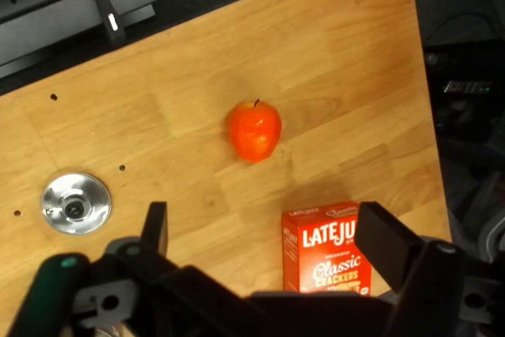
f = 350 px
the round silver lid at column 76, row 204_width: 9.6 cm
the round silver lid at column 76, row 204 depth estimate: 49.0 cm
